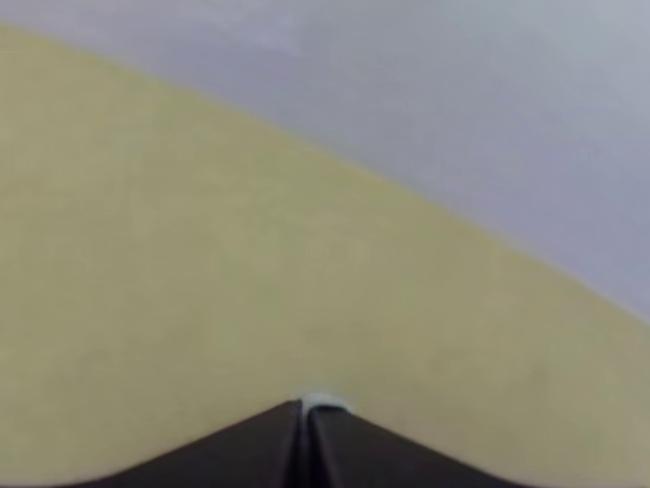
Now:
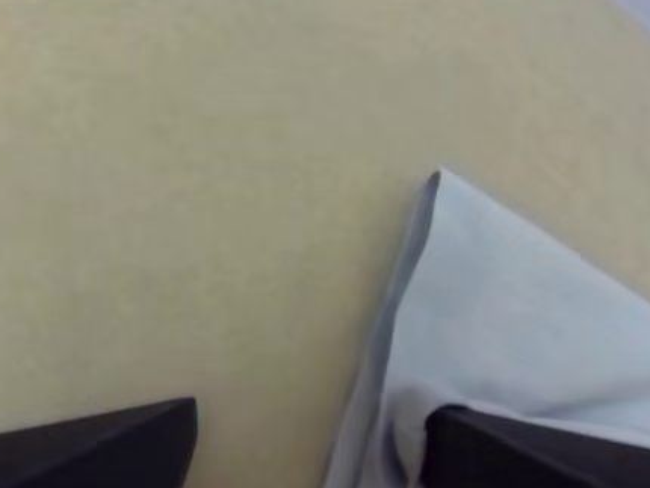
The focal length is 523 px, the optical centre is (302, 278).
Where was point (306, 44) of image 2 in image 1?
out of view
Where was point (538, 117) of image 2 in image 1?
out of view
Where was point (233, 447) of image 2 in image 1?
out of view
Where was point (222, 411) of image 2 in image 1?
out of view
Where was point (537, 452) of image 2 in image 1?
on the gripper
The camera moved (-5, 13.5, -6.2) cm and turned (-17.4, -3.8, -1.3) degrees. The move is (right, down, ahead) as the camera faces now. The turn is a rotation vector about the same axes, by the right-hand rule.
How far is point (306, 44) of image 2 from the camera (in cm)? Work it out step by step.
Same point in image 1: out of view, so can't triangulate
Estimated depth ~ 18.1 cm
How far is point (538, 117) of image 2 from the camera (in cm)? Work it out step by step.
Same point in image 1: out of view, so can't triangulate
Estimated depth ~ 20.4 cm
